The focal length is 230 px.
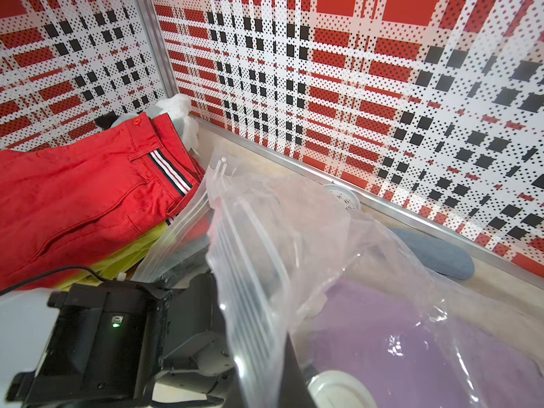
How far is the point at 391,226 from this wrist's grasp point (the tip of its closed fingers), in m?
0.521

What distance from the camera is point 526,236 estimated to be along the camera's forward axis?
0.431 metres

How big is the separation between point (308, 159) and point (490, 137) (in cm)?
35.3

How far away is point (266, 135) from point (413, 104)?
36.8cm

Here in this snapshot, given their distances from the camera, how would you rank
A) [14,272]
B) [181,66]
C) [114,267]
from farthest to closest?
1. [181,66]
2. [114,267]
3. [14,272]

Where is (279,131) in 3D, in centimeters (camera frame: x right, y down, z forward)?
(2.0, -18.7, 62.6)

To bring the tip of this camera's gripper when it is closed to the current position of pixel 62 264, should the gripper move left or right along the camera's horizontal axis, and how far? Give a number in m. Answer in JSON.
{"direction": "left", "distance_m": 0.245}

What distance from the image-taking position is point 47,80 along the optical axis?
0.512 meters

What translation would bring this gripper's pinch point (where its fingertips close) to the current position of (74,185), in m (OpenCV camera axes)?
(-0.291, -0.075, 0.231)

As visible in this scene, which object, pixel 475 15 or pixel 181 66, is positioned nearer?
pixel 475 15

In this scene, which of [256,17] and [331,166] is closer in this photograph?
[256,17]

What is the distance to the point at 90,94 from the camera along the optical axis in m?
0.592

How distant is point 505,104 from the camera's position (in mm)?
348

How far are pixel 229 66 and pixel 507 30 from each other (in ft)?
1.696

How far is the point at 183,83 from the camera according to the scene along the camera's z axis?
729mm

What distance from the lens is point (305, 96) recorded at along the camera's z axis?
1.710ft

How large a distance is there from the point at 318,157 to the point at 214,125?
38.3cm

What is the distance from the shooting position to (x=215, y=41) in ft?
1.857

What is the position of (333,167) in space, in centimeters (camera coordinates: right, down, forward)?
(15.7, -8.8, 59.8)

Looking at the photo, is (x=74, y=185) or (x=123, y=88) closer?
(x=74, y=185)

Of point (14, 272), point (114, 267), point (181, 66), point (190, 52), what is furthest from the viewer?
point (181, 66)

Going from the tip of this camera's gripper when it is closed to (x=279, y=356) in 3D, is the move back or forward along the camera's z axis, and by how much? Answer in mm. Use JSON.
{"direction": "back", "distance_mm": 24}

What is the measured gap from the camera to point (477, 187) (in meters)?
0.435

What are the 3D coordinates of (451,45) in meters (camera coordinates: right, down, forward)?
(0.261, -0.216, 0.341)

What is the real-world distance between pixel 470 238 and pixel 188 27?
811 millimetres

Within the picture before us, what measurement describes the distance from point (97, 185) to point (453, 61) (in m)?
0.559

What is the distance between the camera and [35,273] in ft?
0.800
